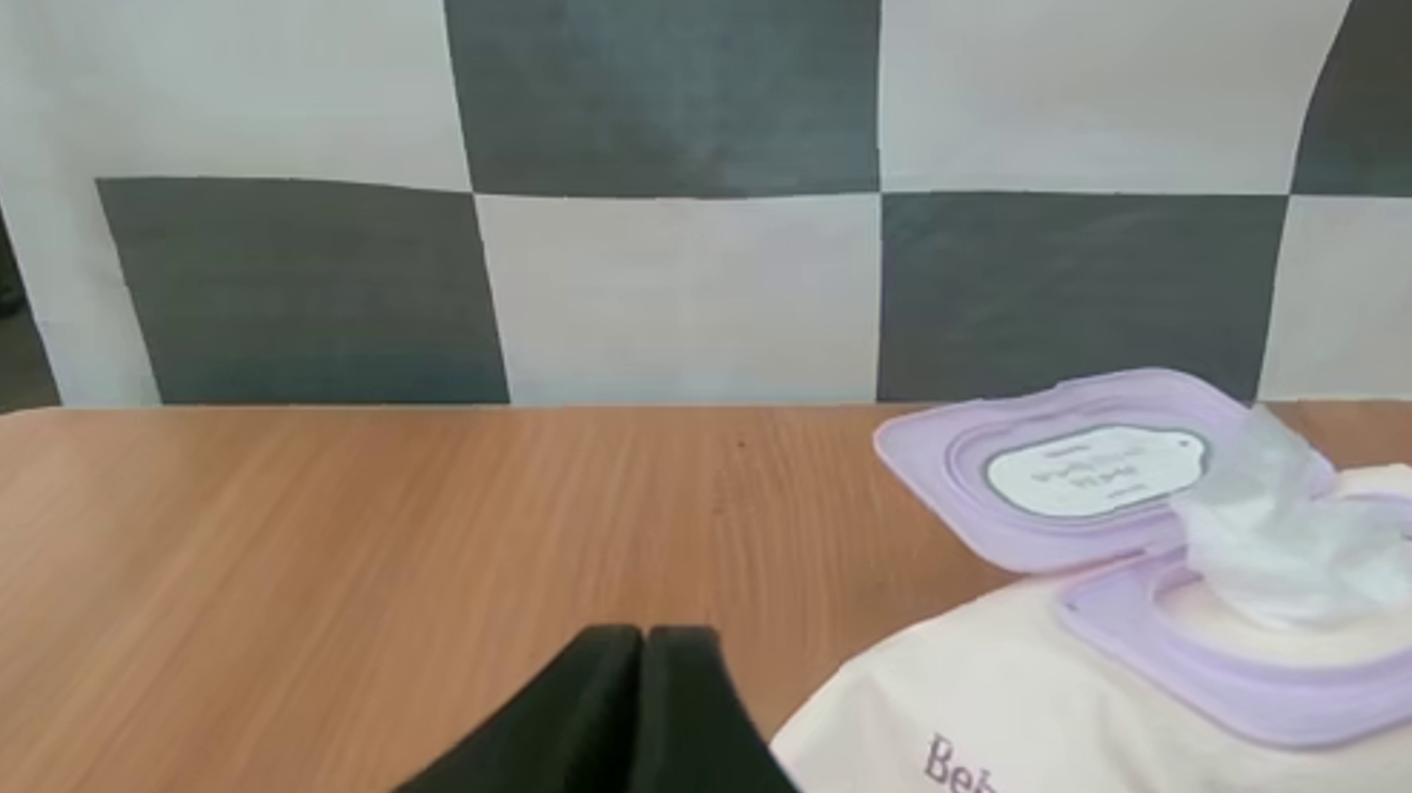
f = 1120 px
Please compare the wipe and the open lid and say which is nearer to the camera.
The wipe is in front.

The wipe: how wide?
Approximately 0.042 m.

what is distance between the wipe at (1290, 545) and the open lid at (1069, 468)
They're about 0.068 m apart.

